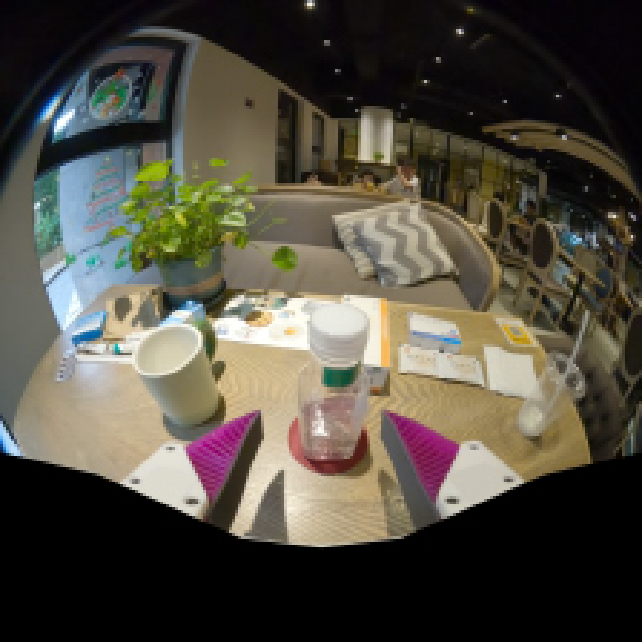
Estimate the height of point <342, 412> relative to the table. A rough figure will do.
It's 101mm up.

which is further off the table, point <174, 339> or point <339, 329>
It's point <339, 329>.

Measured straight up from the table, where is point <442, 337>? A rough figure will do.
Its height is 22mm.

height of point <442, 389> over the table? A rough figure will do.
It's 0mm up.

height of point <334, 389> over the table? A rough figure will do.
Its height is 118mm.

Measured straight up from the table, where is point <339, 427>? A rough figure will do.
Its height is 81mm.

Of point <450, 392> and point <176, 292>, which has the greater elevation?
It's point <176, 292>.

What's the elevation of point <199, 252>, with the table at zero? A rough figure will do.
It's 119mm up.

